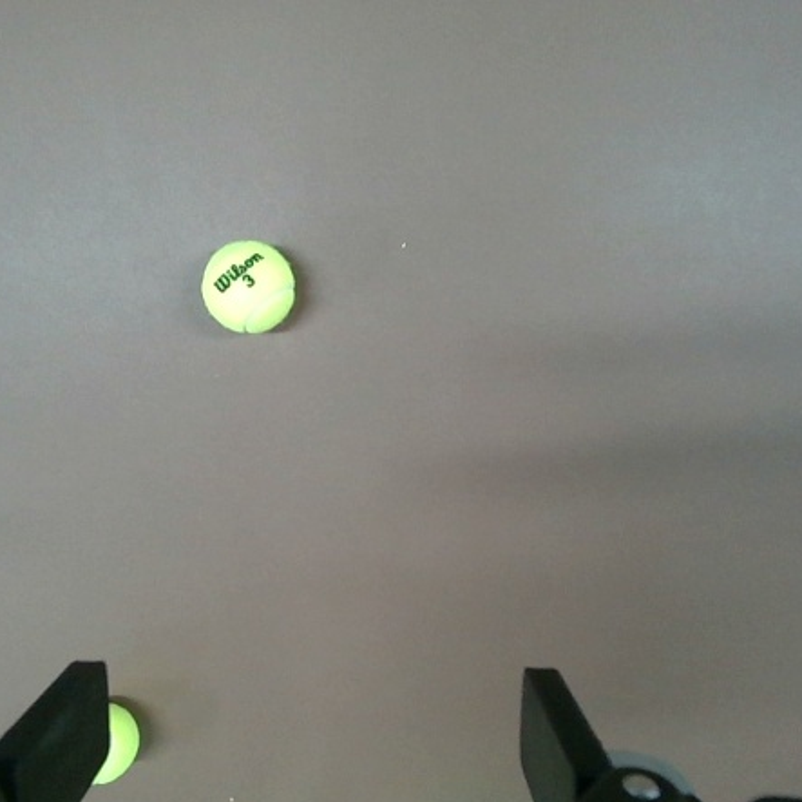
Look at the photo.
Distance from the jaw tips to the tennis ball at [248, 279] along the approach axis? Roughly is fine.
35cm.

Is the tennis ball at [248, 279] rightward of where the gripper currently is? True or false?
False.

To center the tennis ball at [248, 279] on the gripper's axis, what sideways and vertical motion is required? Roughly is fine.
Left: 7cm, up: 15cm.

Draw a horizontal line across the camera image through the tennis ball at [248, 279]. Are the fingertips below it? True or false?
True.

